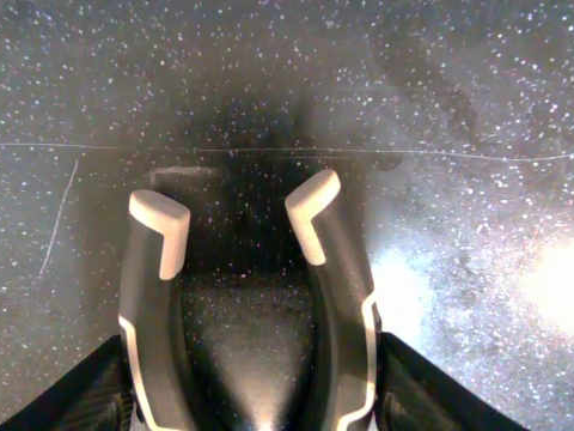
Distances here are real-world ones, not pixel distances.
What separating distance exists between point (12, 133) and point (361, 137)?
0.263ft

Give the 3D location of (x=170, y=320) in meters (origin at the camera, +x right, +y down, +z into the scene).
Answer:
(-0.024, 0.022, 0.079)

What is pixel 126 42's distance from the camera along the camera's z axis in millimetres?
82

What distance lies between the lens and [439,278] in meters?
0.10

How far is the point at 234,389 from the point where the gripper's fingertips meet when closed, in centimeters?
1.0

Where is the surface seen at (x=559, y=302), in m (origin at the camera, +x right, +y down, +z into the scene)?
(0.069, 0.022, 0.106)

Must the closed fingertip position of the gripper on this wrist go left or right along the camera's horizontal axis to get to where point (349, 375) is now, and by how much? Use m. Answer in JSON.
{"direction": "right", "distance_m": 0.023}

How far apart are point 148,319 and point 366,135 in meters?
0.06

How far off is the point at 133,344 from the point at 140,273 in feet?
0.05

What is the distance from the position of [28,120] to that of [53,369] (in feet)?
0.20

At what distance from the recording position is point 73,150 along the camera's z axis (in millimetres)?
84

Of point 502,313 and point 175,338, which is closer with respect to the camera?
point 175,338

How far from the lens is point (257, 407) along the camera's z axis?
0.10 meters

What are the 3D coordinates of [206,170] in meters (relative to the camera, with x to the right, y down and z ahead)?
(-0.019, -0.010, 0.089)

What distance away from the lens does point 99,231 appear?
0.09m

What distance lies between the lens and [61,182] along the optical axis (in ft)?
0.28

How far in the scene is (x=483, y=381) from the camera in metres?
0.11

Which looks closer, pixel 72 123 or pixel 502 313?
pixel 72 123

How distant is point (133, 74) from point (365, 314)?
72mm

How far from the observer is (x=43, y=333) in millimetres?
91

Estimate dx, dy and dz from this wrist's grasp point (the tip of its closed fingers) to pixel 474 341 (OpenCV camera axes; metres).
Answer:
(0.059, -0.003, 0.010)

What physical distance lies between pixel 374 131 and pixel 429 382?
0.05 meters

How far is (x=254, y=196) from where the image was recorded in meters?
0.09
